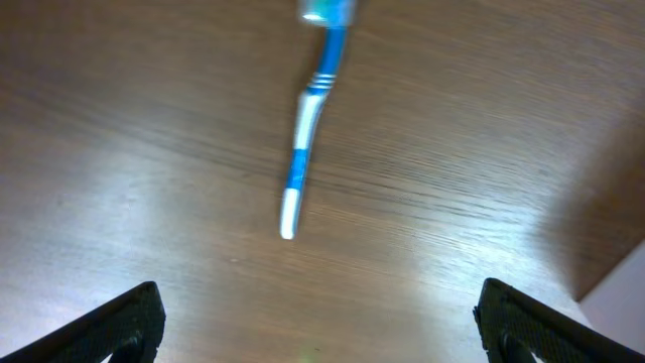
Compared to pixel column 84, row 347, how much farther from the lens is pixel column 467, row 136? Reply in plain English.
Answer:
The depth offset of pixel column 467, row 136 relative to pixel column 84, row 347 is 14.7 centimetres.
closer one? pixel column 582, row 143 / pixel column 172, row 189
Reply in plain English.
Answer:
Weighing pixel column 582, row 143 against pixel column 172, row 189 for camera distance, the nearer is pixel column 582, row 143.
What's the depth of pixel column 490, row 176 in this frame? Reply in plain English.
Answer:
In camera coordinates, pixel column 490, row 176 has a depth of 22.6 centimetres.
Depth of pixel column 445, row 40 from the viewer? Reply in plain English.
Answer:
In this image, the depth of pixel column 445, row 40 is roughly 18.4 centimetres.
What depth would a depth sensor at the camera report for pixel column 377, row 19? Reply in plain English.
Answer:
The distance from the camera to pixel column 377, row 19 comes out to 18.0 centimetres.
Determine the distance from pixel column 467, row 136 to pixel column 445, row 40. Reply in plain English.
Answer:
A straight line from pixel column 467, row 136 to pixel column 445, row 40 would be 6.2 centimetres long.
